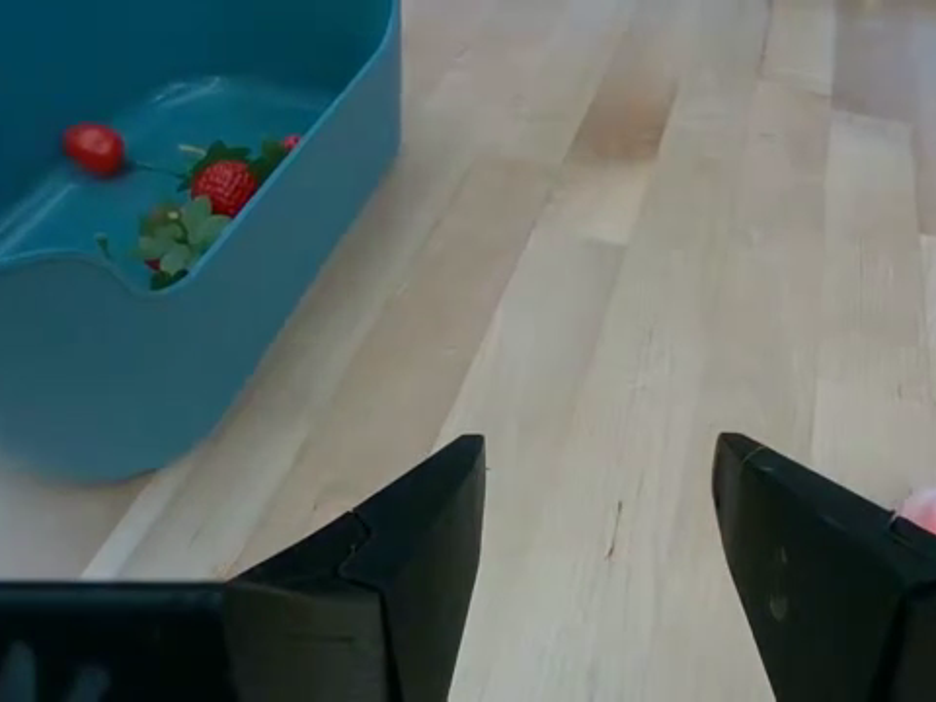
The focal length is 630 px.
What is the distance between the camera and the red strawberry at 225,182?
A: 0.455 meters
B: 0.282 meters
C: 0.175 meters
B: 0.282 meters
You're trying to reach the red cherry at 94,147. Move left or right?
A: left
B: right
A: left
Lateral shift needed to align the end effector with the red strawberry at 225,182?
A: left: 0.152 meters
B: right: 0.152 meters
A: left: 0.152 meters
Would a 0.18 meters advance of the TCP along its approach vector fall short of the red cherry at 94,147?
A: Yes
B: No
A: Yes
